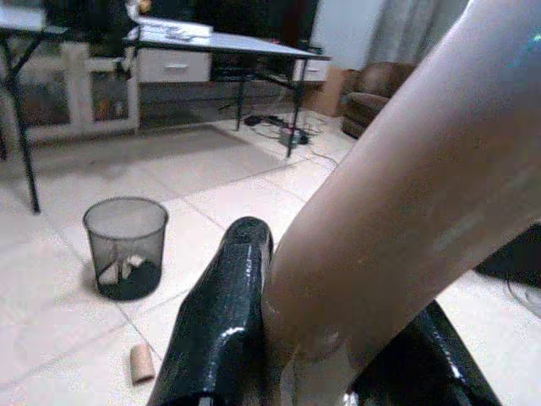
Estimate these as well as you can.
How much farther the spot at pixel 124,244 is than the spot at pixel 266,319 from the camera: 86.7 cm.
How much farther the spot at pixel 84,372 is than the spot at pixel 415,134 from the camera: 78.3 cm.
How much farther the spot at pixel 32,315 is than the spot at pixel 468,210 from the camera: 88.8 cm.
